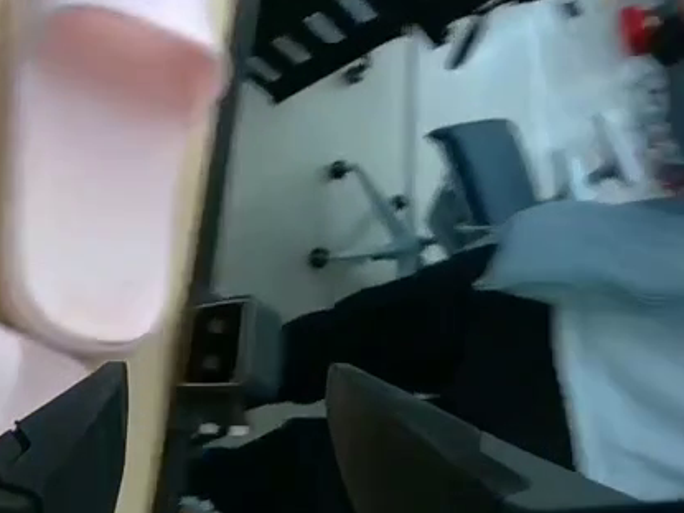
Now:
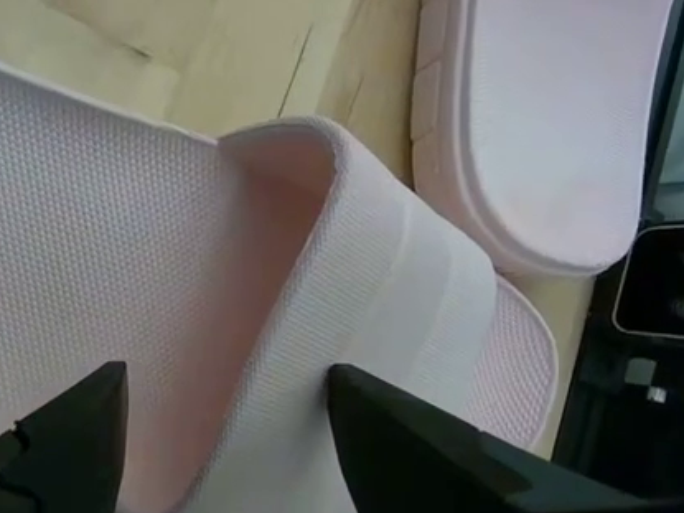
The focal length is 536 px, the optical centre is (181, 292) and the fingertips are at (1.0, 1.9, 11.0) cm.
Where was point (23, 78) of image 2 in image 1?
out of view
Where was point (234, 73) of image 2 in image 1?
out of view
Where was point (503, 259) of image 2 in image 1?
[58, 342]
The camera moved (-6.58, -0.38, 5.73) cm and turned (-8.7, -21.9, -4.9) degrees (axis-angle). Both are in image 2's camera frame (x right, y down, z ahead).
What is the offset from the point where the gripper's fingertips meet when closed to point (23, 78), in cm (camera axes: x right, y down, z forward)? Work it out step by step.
Same point in image 1: out of view, so can't triangulate
Estimated depth: about 12.1 cm
Right of the camera = (x - centre x) * depth / focal length = (23 - 181) * 12.1 / 536 = -3.6 cm
Down from the camera = (y - centre y) * depth / focal length = (78 - 292) * 12.1 / 536 = -4.8 cm
Offset = (right, down, depth) - fingertips = (-3.6, -4.8, 12.1) - (1.0, 1.9, 11.0) = (-4.6, -6.7, 1.1) cm
Would the fingertips close on that exact spot? no
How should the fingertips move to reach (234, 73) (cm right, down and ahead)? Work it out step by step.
Same point in image 1: out of view, so can't triangulate
Estimated depth: about 16.6 cm
Right of the camera = (x - centre x) * depth / focal length = (234 - 181) * 16.6 / 536 = 1.6 cm
Down from the camera = (y - centre y) * depth / focal length = (73 - 292) * 16.6 / 536 = -6.8 cm
Offset = (right, down, depth) - fingertips = (1.6, -6.8, 16.6) - (1.0, 1.9, 11.0) = (0.6, -8.7, 5.6) cm
Would the fingertips close on that exact spot? no
